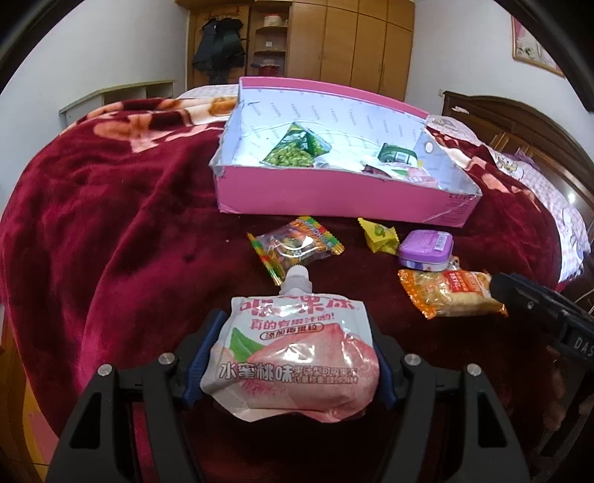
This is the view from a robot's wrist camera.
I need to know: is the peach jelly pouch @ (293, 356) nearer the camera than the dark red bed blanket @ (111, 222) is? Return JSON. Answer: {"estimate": true}
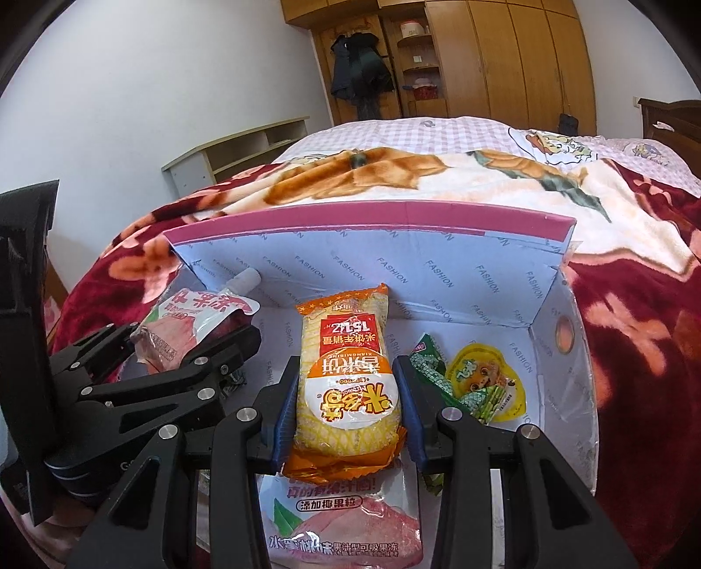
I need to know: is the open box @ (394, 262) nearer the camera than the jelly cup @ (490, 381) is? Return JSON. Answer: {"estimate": false}
